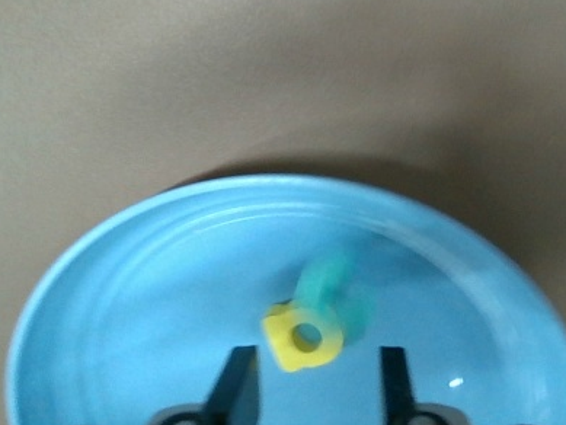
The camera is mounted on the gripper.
Prompt: How far is the point at x=502, y=341 from where the picture was taken? Roughly is fine.
Response: 7 in

Prompt: Need the closer of the point at x=202, y=41 and the blue plate at x=99, y=320 to the camera.
Response: The point at x=202, y=41

Prompt: I'd like to know the distance between the blue plate at x=99, y=320 and the point at x=313, y=47. Roughly is fine.
Response: 5 in

Prompt: Estimate the distance between the camera and the point at x=496, y=334. Roughly is fine.
Response: 7 in

